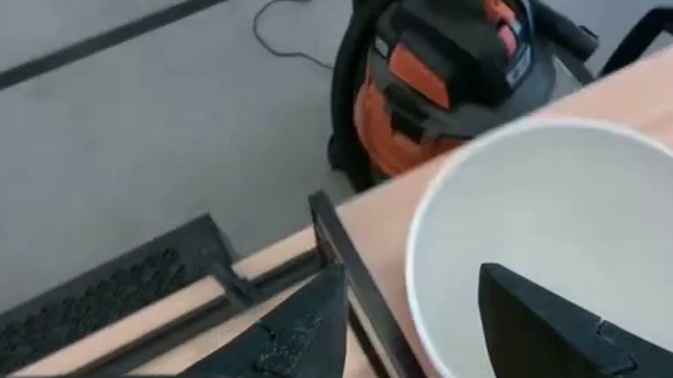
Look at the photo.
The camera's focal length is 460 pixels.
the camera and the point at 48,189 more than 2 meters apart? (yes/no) No.
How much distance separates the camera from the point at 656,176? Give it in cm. Approx. 21.0 centimeters.
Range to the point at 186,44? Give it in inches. Approx. 63.4 inches.
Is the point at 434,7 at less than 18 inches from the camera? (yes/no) No.
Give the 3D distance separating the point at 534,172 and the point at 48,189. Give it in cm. Approx. 149.9 centimeters.
